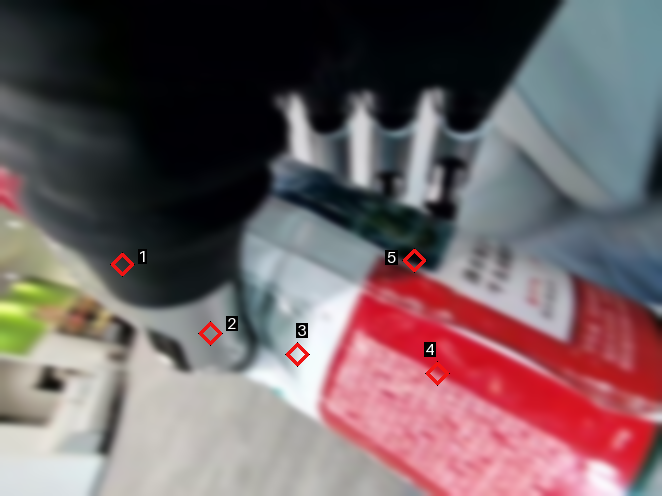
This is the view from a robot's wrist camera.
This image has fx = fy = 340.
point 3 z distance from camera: 8cm.
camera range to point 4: 7cm.
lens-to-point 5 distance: 8cm.
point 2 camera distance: 8cm.
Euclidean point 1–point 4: 7cm.
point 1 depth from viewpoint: 6cm.
